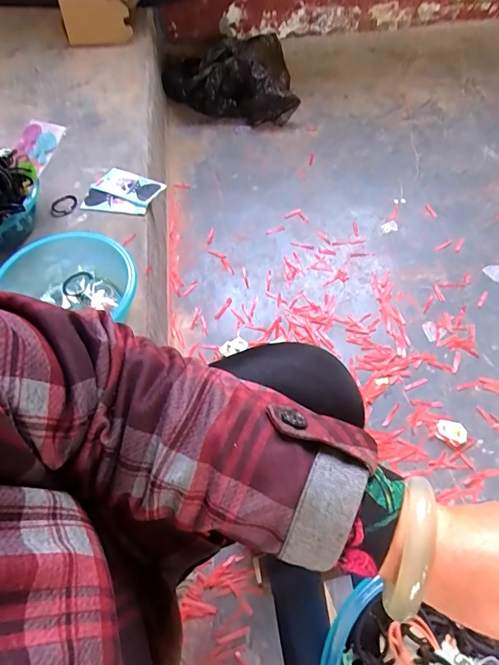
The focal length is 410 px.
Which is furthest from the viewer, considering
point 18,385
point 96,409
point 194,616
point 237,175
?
point 237,175

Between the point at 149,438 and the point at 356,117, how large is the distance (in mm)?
1312

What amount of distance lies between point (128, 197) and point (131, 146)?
0.476 ft

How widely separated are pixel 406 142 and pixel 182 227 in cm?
69.4

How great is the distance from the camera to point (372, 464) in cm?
23.2

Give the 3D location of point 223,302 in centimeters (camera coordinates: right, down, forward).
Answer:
(-5.9, -6.7, 92.7)

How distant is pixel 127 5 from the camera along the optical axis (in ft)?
3.653

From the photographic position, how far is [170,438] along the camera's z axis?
24.6cm

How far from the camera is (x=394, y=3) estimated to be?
1.413m

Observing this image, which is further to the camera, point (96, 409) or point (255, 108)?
point (255, 108)

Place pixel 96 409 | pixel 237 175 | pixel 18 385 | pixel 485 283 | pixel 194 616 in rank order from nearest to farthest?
pixel 18 385, pixel 96 409, pixel 194 616, pixel 485 283, pixel 237 175

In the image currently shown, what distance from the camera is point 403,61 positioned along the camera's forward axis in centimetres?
141.7

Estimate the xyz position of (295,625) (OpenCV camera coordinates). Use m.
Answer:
(0.048, 0.306, 0.432)

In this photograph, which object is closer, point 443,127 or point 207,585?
point 207,585

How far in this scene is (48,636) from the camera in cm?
18.2

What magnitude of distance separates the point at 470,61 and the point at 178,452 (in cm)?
174.1

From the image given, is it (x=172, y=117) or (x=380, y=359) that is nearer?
(x=380, y=359)

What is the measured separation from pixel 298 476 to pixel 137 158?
0.859 meters

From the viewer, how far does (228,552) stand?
68.0 centimetres

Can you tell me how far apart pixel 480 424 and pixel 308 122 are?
96.5 cm

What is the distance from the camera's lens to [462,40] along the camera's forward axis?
1.478m

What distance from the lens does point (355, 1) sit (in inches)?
55.13

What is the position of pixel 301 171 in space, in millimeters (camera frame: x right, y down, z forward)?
(143, -447, 1153)
